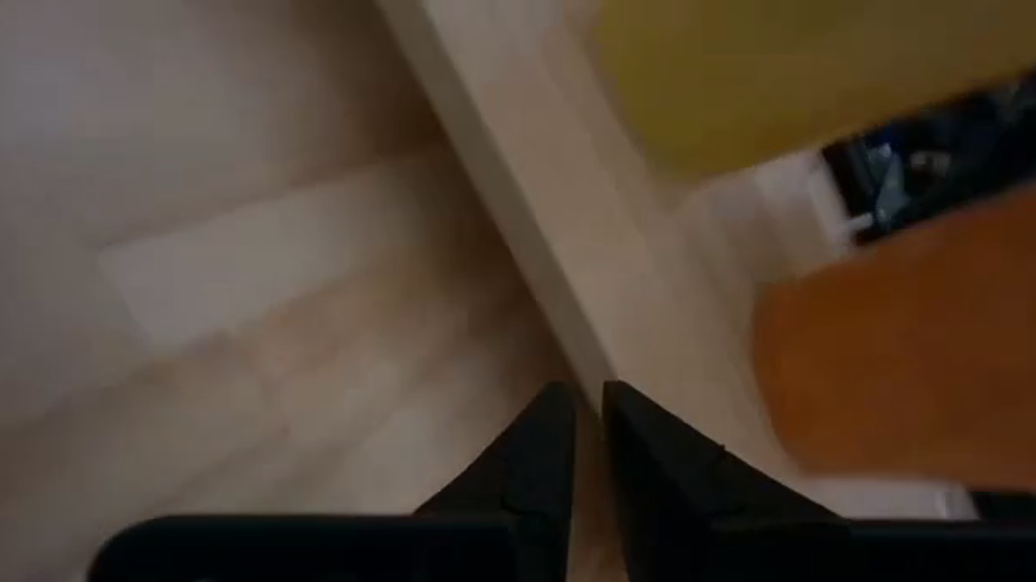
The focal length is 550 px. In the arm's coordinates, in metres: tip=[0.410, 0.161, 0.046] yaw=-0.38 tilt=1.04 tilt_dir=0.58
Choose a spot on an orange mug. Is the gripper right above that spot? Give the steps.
Orange mug: at (946, 357)
Where the gripper would land: (439, 447)
Offset right in the image ≈ 0.087 m
Offset up in the image ≈ 0.021 m
Image right, in the arm's axes = (cos(yaw), sin(yaw)) = (cos(-0.38), sin(-0.38)) = (0.929, -0.371)
Image up, in the arm's axes = (-sin(yaw), cos(yaw)) = (0.371, 0.929)
Move = offset right · image right + offset up · image up = 0.087 · (0.929, -0.371) + 0.021 · (0.371, 0.929) = (0.089, -0.013) m
Goal = tip + move = (0.410, 0.161) + (0.089, -0.013) = (0.499, 0.148) m
Distance to move = √(0.089² + (-0.013)²) = 0.090 m
Lined up (within 0.02 m)? 0.090 ≥ 0.02, so no
